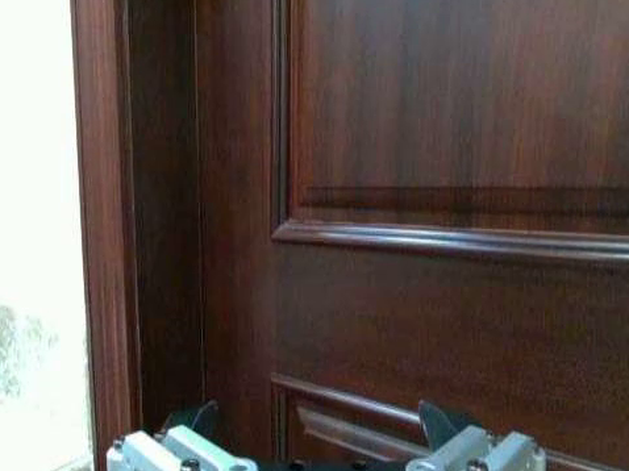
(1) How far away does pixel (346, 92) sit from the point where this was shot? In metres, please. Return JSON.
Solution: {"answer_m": 0.433}
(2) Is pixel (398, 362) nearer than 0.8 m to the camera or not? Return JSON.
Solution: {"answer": true}
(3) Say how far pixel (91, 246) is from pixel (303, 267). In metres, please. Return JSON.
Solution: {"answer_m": 0.238}
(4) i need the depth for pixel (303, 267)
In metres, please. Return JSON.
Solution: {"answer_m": 0.465}
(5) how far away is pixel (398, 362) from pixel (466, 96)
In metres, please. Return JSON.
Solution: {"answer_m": 0.191}
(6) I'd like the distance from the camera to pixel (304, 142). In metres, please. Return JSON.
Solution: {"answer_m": 0.460}
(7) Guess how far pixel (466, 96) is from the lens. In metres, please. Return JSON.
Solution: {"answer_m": 0.378}
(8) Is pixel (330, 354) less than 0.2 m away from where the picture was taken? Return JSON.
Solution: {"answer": false}
